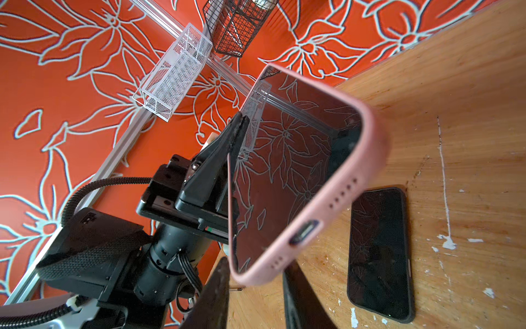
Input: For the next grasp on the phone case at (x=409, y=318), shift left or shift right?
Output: right
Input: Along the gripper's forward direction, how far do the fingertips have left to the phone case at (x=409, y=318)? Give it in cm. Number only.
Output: 4.3
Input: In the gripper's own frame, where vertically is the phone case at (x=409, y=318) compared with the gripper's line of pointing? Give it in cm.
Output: 13.7 down
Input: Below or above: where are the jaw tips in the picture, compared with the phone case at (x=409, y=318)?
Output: above
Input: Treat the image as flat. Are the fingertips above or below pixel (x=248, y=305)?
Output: above
